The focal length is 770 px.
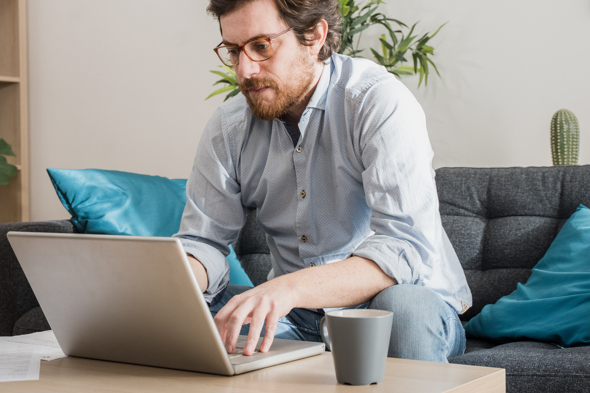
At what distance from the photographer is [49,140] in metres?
3.49

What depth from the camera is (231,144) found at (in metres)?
1.55

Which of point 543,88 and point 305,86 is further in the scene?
point 543,88

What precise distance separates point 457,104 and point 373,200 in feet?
4.36

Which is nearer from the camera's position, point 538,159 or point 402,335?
point 402,335

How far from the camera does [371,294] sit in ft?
3.91

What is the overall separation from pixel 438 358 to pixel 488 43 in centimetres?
157

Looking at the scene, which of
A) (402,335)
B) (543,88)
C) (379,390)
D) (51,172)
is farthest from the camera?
(543,88)

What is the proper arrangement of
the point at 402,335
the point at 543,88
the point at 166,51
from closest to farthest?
the point at 402,335, the point at 543,88, the point at 166,51

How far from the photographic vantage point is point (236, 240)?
1.93 m

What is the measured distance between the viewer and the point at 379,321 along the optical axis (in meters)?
0.80

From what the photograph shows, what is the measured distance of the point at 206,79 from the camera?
3037mm

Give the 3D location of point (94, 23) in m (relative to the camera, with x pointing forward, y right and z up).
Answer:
(3.33, -0.88, 0.75)

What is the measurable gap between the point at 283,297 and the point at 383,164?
38 centimetres

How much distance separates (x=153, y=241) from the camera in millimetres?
798

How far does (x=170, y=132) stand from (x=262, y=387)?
241cm

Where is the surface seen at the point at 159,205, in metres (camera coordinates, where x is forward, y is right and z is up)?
(2.00, -0.35, -0.02)

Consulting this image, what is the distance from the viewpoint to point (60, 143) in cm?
346

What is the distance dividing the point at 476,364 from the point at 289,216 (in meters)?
0.45

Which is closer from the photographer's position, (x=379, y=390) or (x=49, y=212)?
(x=379, y=390)

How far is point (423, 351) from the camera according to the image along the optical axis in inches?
43.9

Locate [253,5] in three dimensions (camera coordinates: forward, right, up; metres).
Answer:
(1.42, -0.08, 0.36)

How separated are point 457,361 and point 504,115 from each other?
123 cm
